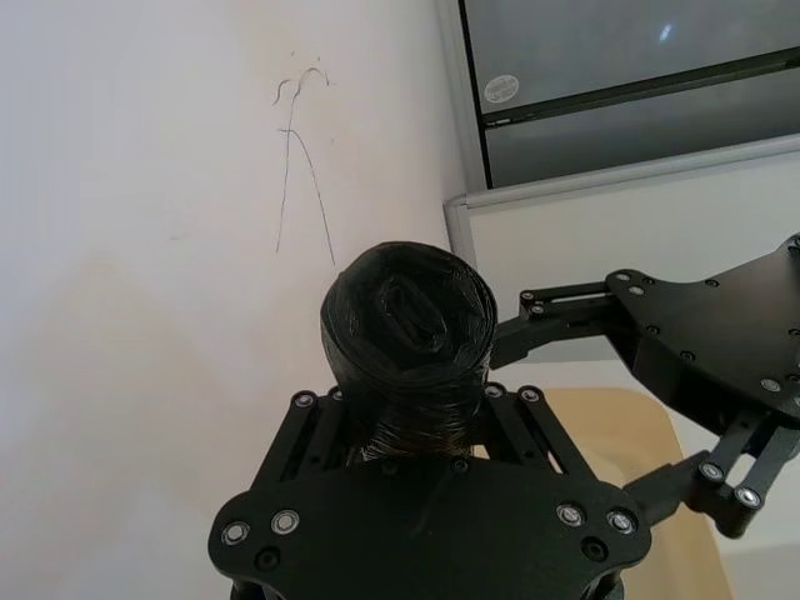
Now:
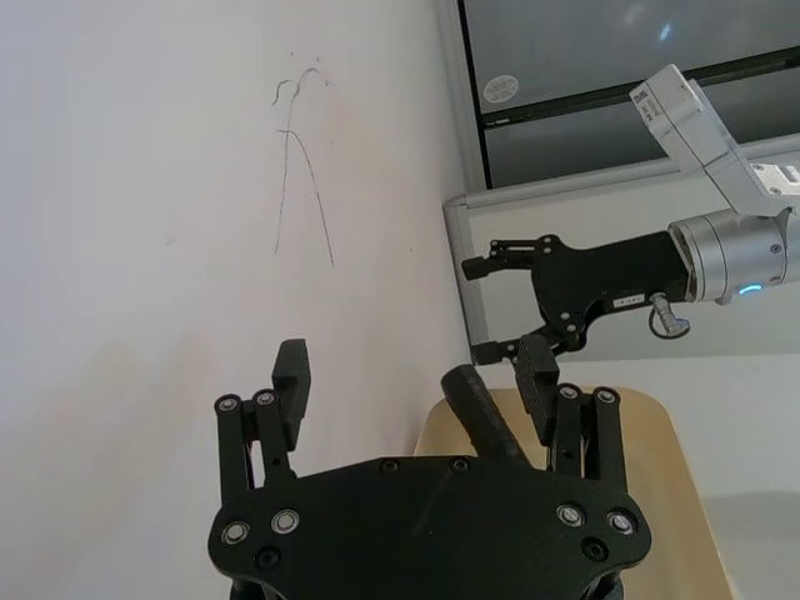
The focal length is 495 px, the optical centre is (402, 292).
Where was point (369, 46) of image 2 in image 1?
[370, 46]
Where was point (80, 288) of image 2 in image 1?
[81, 287]
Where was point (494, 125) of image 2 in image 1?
[495, 125]
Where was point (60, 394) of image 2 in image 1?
[60, 393]
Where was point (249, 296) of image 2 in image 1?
[250, 296]
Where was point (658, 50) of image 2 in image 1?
[659, 51]
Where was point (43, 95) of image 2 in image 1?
[43, 93]
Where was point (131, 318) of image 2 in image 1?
[132, 317]
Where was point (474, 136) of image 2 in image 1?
[474, 136]
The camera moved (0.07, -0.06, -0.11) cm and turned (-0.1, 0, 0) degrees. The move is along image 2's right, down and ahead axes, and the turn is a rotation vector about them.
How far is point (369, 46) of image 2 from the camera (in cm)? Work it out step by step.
Match in image 1: (370, 46)
Lens distortion: small
Without the rotation = (370, 46) rotated by (0.1, 0, 0) degrees = (370, 45)
Shift in x = 370 - 369 = 1 px, too small to triangulate
Depth by eye ≈ 53.9 cm
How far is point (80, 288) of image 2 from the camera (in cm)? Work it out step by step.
Match in image 1: (81, 287)
Lens distortion: small
Without the rotation = (81, 287) rotated by (0.1, 0, 0) degrees = (81, 286)
Shift in y = 286 - 288 = -2 px, too small to triangulate
Depth by eye ≈ 18.2 cm
